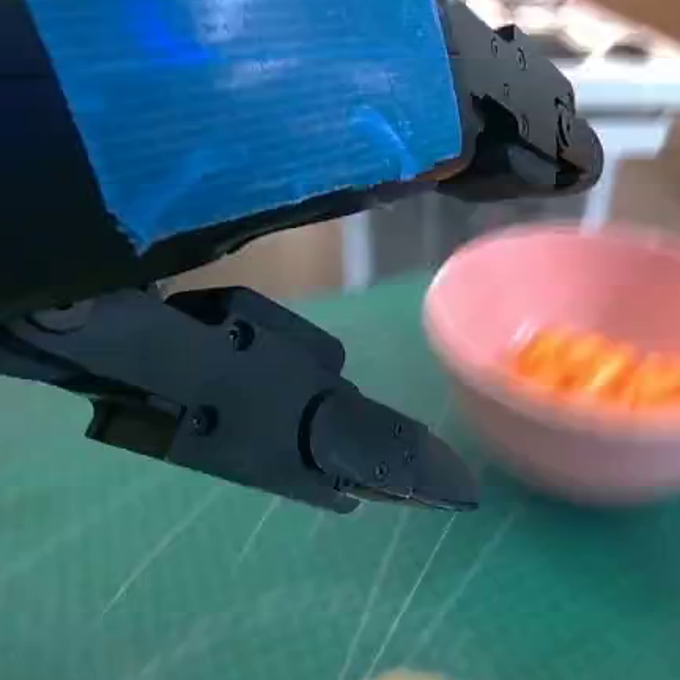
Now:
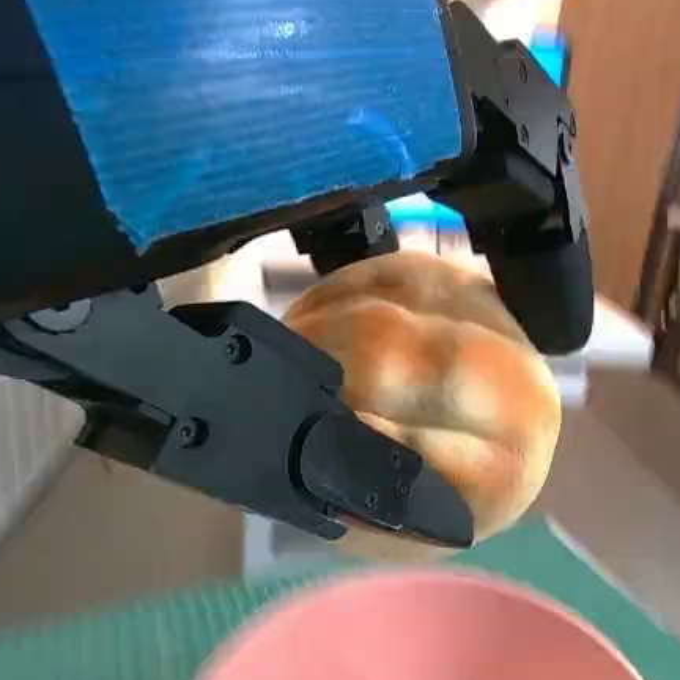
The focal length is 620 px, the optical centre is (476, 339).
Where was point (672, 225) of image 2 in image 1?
out of view
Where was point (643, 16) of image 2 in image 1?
out of view
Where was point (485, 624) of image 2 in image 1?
[610, 268]
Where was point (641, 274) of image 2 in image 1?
out of view
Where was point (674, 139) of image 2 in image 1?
out of view
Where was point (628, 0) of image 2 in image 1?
out of view
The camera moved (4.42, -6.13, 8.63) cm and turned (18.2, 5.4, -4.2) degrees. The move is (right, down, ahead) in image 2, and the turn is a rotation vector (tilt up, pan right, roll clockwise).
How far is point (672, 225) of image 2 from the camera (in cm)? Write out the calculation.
In image 1: out of view, so can't triangulate
Estimated depth ≈ 328.3 cm
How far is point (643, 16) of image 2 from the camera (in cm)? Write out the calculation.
In image 1: out of view, so can't triangulate
Estimated depth ≈ 332.8 cm
